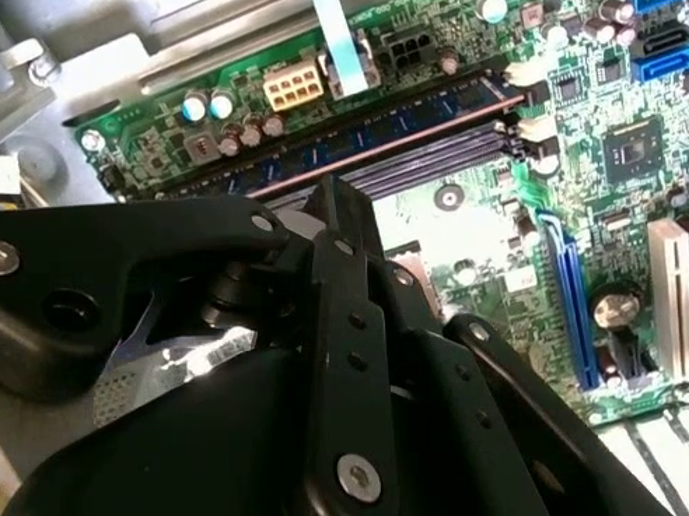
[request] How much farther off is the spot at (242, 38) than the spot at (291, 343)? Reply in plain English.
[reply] From the camera, the spot at (242, 38) is more distant than the spot at (291, 343) by 93 mm.
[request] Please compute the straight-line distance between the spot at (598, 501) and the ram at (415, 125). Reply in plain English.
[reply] Between the spot at (598, 501) and the ram at (415, 125), the distance is 120 mm.
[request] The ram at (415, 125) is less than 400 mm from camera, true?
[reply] yes
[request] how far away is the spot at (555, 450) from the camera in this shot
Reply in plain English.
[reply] In camera coordinates, the spot at (555, 450) has a depth of 98 mm.
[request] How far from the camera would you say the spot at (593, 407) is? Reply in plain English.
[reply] The estimated depth of the spot at (593, 407) from the camera is 301 mm.
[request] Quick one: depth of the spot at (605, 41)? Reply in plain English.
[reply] The camera is separated from the spot at (605, 41) by 183 mm.
